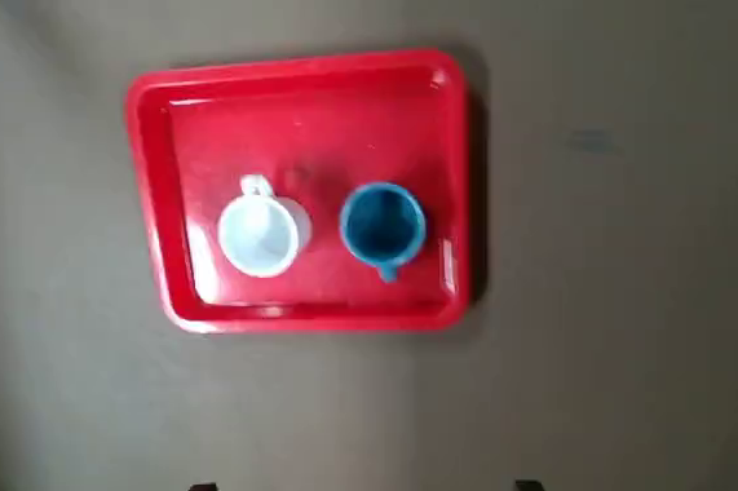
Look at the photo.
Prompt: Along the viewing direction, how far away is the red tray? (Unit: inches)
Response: The depth is 19.4 inches.

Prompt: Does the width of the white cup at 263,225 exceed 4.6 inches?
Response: no

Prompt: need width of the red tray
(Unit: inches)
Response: Best guess: 12.9 inches.

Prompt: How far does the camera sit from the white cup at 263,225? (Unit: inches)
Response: Its depth is about 19.7 inches.

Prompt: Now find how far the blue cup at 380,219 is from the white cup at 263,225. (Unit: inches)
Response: Around 4.6 inches.

